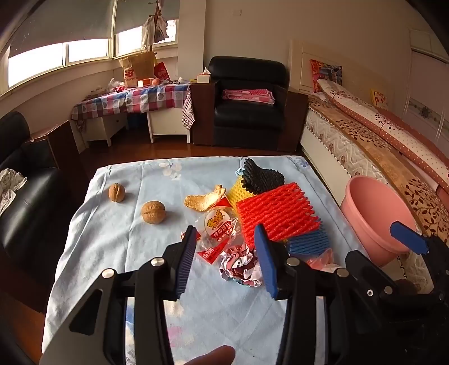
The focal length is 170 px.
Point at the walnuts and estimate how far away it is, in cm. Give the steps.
Location: (153, 211)
Endpoints: (153, 200), (153, 224)
Apparent size = 224 − 200 = 24 px
True size ≈ 3.6 cm
Depth = focal length × true size ÷ apparent size = 170 × 3.6 ÷ 24 = 25.5 cm
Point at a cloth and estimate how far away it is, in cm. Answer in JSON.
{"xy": [111, 238], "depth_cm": 22.2}
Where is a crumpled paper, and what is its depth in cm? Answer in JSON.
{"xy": [241, 264], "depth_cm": 17.6}
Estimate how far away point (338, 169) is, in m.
0.853
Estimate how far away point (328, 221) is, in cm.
26.4
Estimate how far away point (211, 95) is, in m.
1.155
